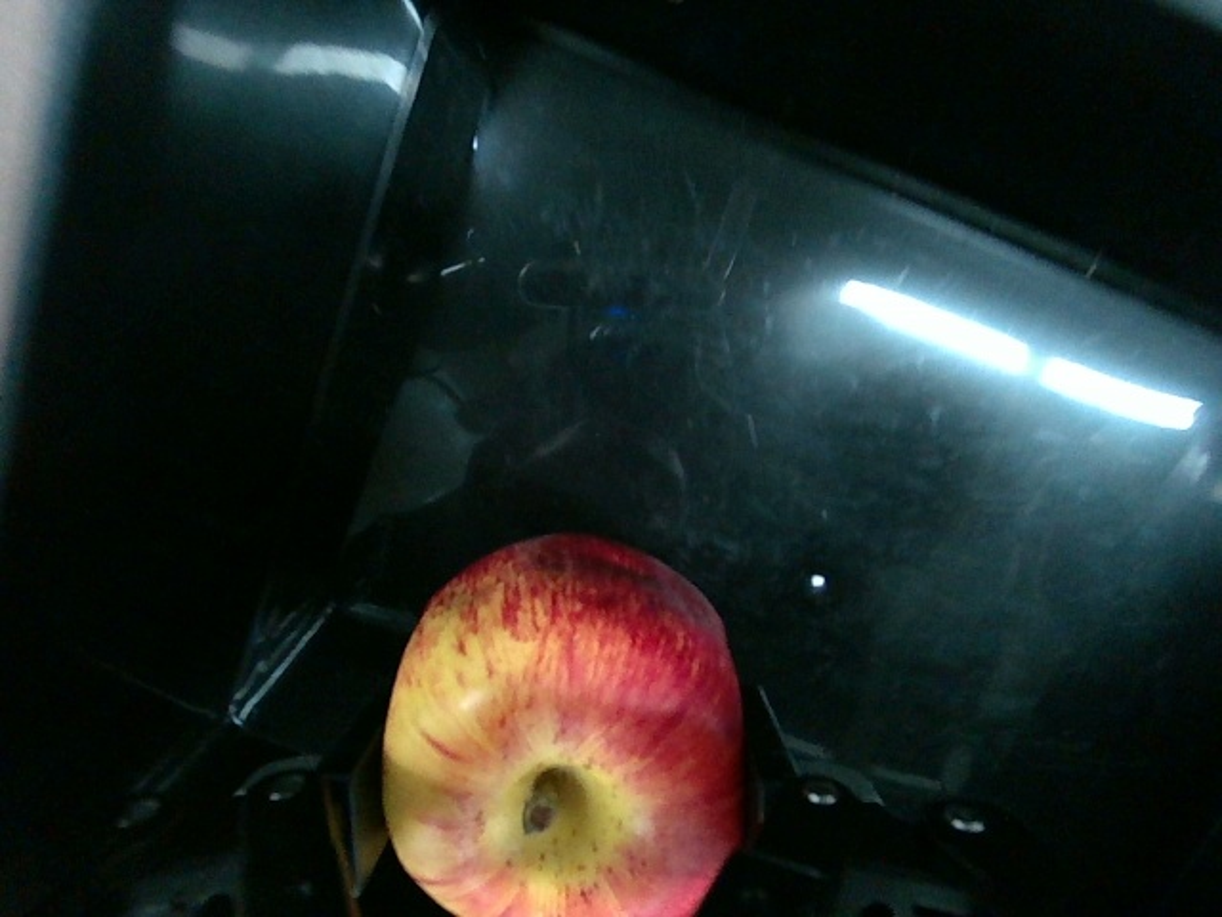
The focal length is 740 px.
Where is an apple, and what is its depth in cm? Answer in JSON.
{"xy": [562, 763], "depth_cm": 11.9}
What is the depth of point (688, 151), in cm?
18.5
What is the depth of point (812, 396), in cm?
19.8
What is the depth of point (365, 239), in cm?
17.1
